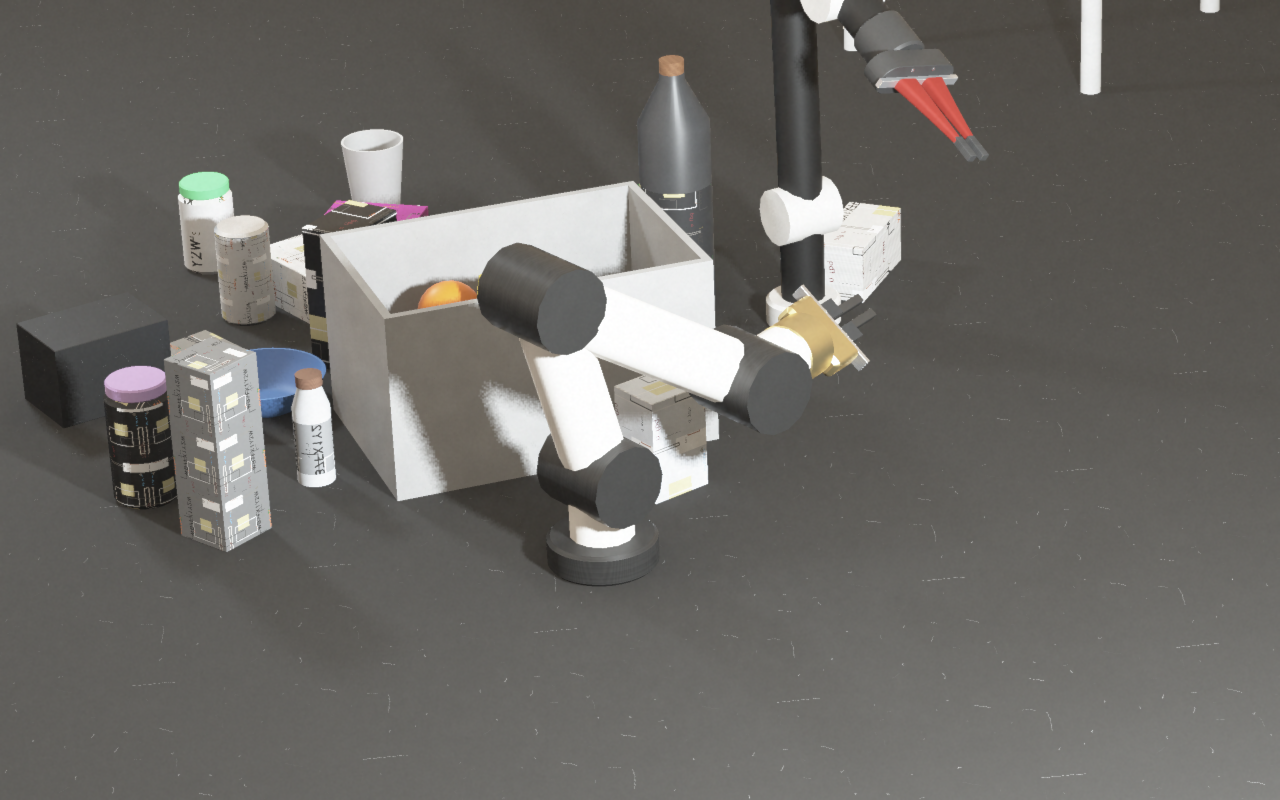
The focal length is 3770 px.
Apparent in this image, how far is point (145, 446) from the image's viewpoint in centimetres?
412.5

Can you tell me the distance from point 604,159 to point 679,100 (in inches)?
22.57

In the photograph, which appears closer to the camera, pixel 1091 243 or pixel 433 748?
pixel 433 748

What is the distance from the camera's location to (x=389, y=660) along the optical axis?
3831 millimetres

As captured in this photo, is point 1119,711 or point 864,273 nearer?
point 1119,711

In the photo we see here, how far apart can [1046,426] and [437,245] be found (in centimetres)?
72.7

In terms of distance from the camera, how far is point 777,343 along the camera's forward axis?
3.965m

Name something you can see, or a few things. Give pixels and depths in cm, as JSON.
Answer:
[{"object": "box", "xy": [87, 354], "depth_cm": 434.4}]

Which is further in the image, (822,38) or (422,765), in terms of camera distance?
(822,38)

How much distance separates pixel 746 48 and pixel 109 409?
1594mm

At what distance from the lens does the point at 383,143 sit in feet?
16.032

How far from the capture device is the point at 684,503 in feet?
13.537

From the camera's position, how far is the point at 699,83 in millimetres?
5313

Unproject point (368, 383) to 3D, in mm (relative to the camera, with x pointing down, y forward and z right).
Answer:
(-18, 4189, -302)

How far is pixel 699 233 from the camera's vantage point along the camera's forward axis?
4.560 m

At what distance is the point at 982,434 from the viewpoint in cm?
425.4

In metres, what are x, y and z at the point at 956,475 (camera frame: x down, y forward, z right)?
(0.083, 4.163, 0.350)

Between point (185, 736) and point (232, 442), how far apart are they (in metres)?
0.428
